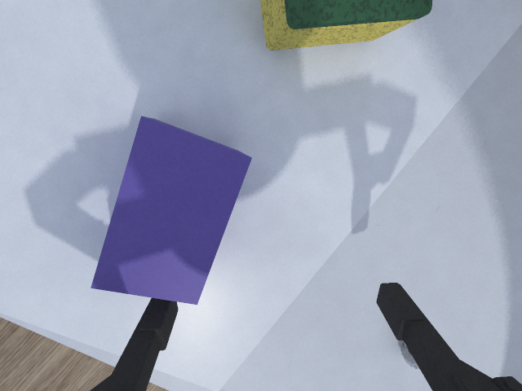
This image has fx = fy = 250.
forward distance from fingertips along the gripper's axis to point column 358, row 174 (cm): 4.3
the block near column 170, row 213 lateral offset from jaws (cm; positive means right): -4.5
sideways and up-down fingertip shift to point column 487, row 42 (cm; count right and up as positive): 13.0, 12.5
